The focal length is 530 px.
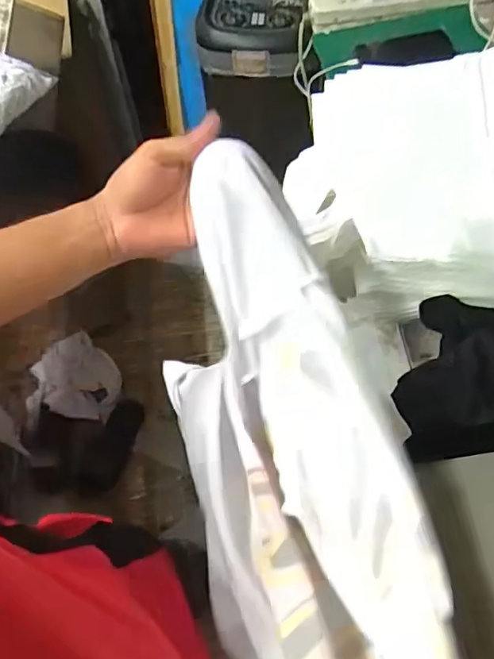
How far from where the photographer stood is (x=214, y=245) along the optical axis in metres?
0.457

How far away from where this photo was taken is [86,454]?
1.406m

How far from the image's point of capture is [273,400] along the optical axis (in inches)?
19.57

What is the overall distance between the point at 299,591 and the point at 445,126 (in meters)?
0.646

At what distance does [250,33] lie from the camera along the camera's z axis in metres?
1.151

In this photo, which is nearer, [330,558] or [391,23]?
[330,558]

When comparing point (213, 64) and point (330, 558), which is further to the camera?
point (213, 64)

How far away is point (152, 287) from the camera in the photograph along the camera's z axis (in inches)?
66.31

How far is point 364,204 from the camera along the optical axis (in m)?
0.812

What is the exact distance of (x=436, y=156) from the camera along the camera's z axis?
79.1 cm

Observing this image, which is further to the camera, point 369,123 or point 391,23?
point 391,23

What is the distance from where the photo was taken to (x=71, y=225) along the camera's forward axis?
44.3 centimetres

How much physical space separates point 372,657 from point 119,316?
4.583 feet

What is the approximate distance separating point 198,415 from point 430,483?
244 millimetres

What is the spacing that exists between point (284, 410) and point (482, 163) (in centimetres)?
53.1

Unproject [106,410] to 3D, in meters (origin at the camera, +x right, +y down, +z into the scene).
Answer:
(-0.385, 0.223, 1.477)

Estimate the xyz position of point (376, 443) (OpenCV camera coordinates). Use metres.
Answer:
(0.113, 0.100, 0.459)

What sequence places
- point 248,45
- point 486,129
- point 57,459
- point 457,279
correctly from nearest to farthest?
point 457,279
point 486,129
point 248,45
point 57,459

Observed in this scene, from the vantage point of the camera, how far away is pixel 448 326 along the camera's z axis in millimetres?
671

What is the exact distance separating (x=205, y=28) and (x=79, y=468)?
1088 millimetres

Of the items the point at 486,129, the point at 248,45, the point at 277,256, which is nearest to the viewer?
the point at 277,256

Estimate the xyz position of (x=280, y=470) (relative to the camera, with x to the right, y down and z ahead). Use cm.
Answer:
(3.0, 12.6, 47.0)

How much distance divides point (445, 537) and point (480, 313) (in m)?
0.289
